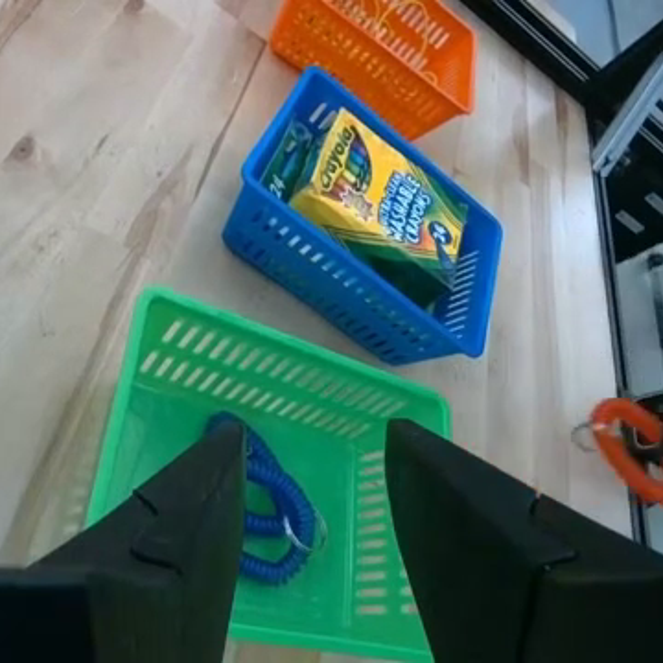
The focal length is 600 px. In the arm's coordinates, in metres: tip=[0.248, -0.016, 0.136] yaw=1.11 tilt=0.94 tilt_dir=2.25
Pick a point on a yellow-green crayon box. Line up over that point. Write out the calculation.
Yellow-green crayon box: pixel (382, 185)
Spot straight below the gripper: (99, 544)
Error right in the image ~ 0.112 m
Error up in the image ~ 0.184 m
Image right, in the arm's axes = (cos(yaw), sin(yaw)) = (cos(1.11), sin(1.11)) = (0.445, 0.896)
Image up, in the arm's axes = (-sin(yaw), cos(yaw)) = (-0.896, 0.445)
Move = error right * image right + error up * image up = 0.112 * (0.445, 0.896) + 0.184 * (-0.896, 0.445) = (-0.115, 0.182) m
Goal = tip + move = (0.248, -0.016) + (-0.115, 0.182) = (0.133, 0.166) m
Length of the move = sqrt((-0.115)**2 + 0.182**2) = 0.215 m
Already lined up (within 0.02 m)? 0.215 >= 0.02, so no
